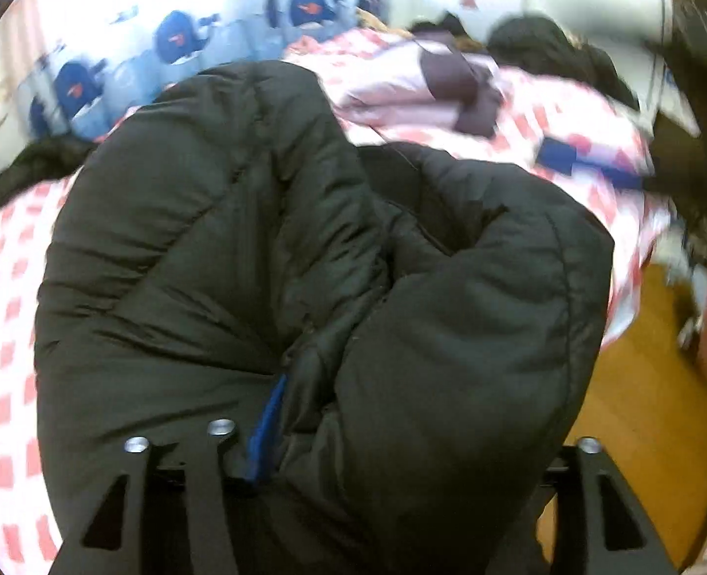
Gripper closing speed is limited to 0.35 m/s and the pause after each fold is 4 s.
**Question:** Tell me the distance between the camera and the spot at pixel <475, 123>. (in mm) Return JSON.
**Answer:** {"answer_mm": 361}

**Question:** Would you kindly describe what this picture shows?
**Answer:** A puffy black padded garment is held up close to the camera above the gripper's dark fingers, with a bed covered in red-and-white patterned bedding, more fabric items and a brown floor behind it.

**Question:** Which is further into the scene, the spot at pixel <364, 35> or the spot seen at <404, 99>? Return JSON.
**Answer:** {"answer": "spot at pixel <364, 35>"}

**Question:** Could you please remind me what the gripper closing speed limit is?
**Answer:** The gripper closing speed is limited to 0.35 m/s.

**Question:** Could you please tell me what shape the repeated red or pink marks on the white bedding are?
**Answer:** Roughly rectangular

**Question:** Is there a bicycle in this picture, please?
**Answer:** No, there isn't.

